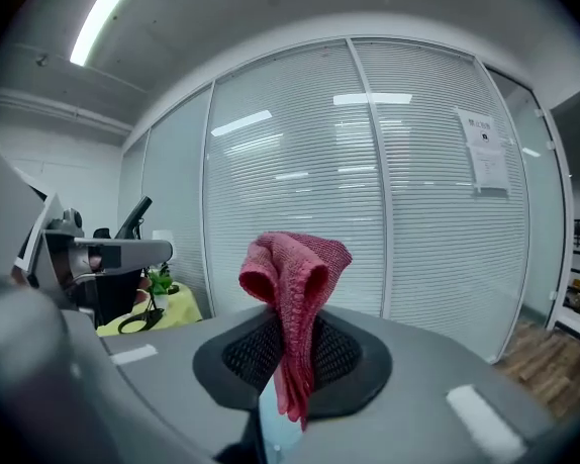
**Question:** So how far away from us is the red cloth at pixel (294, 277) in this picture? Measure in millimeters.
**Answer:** About 84 millimeters

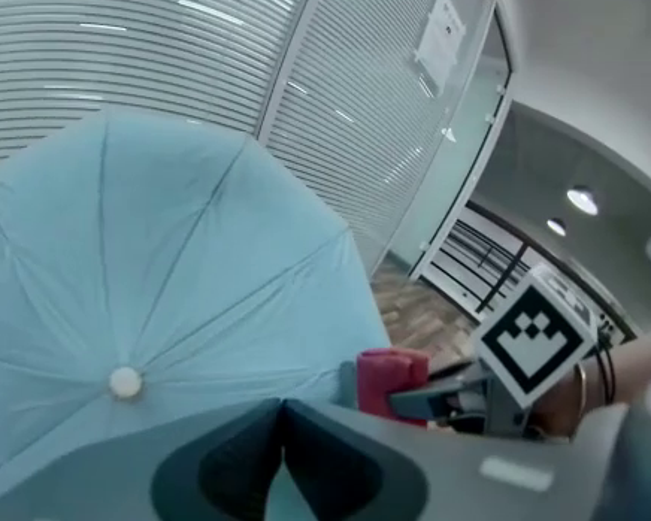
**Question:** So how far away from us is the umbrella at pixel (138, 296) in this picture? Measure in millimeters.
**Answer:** About 135 millimeters

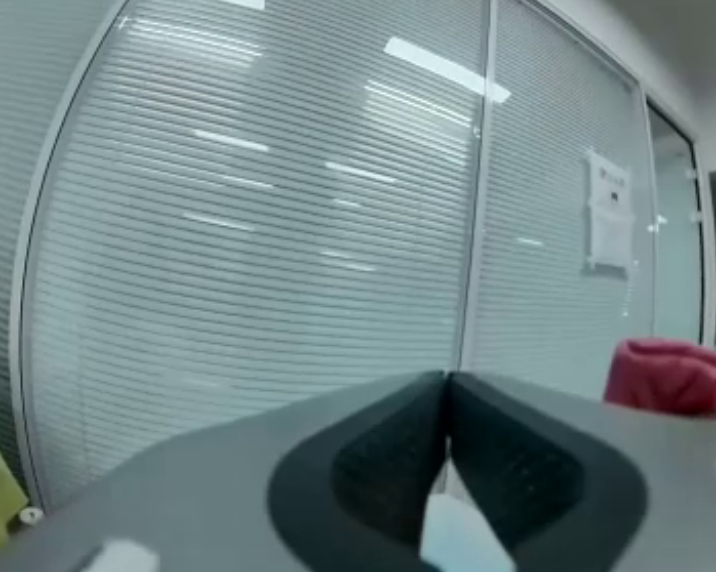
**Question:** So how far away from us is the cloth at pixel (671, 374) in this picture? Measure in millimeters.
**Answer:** About 118 millimeters

